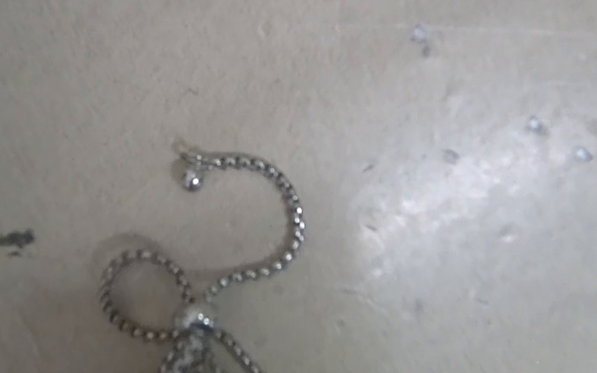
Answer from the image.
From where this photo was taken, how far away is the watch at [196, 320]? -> 9.1 cm.
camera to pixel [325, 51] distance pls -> 8.2 cm.
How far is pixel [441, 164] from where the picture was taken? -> 9.0 cm.
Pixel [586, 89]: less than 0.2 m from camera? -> Yes.
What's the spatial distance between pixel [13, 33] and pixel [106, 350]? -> 5.9 cm.
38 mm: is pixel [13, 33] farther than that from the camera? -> Yes.
